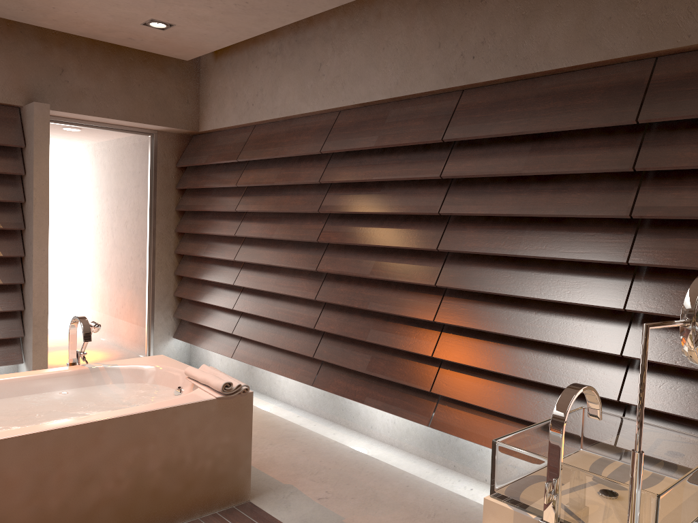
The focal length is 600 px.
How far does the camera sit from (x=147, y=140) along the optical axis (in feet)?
16.8

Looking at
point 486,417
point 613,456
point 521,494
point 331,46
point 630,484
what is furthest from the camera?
point 331,46

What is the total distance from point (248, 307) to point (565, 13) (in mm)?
2885

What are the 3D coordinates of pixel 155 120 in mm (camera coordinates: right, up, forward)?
(-1563, 1135, 4873)

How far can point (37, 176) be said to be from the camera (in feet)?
13.4

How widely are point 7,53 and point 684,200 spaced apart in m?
4.22

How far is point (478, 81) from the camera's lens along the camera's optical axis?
3.05m

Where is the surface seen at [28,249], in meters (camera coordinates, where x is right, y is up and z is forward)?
(-2.22, 0.08, 4.18)

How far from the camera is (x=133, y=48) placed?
14.6 ft

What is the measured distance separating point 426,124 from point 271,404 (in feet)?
7.66

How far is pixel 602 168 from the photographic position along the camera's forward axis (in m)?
2.51

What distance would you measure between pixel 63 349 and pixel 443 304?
3.22 m

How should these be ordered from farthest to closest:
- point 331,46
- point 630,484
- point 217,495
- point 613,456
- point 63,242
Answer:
point 63,242
point 331,46
point 217,495
point 613,456
point 630,484

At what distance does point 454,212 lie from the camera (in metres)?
3.08

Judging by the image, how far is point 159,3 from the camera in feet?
11.5

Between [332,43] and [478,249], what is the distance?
1769 mm

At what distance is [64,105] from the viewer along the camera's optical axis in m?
4.40

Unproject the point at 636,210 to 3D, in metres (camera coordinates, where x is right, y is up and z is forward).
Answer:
(1.15, 0.20, 2.42)

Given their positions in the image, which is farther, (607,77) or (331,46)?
(331,46)

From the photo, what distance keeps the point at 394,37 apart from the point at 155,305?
3.12 meters

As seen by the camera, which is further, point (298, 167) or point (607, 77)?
point (298, 167)

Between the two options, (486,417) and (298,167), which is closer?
(486,417)

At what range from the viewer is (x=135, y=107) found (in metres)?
4.76
